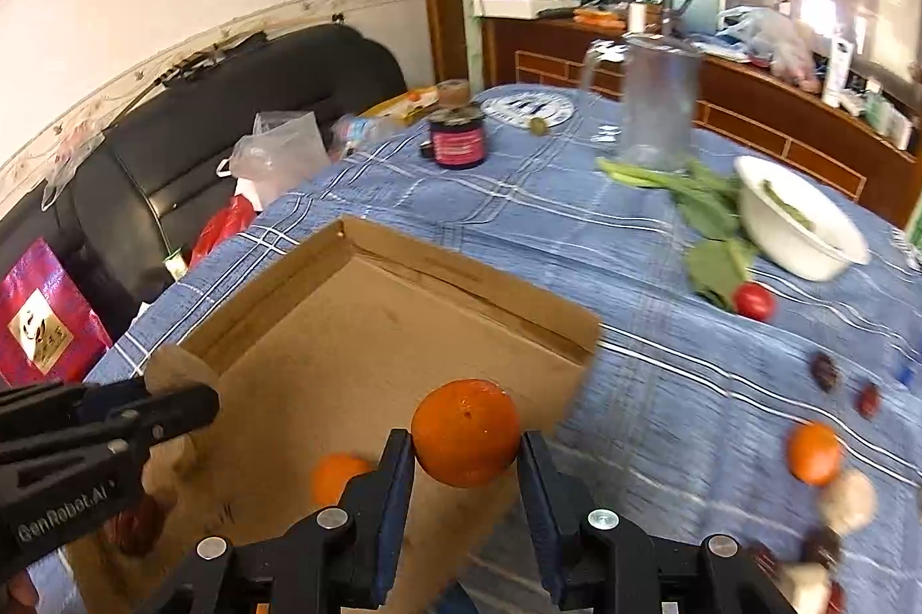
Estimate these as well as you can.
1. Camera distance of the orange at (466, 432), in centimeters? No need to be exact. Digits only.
11
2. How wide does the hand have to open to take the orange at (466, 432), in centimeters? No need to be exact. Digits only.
3
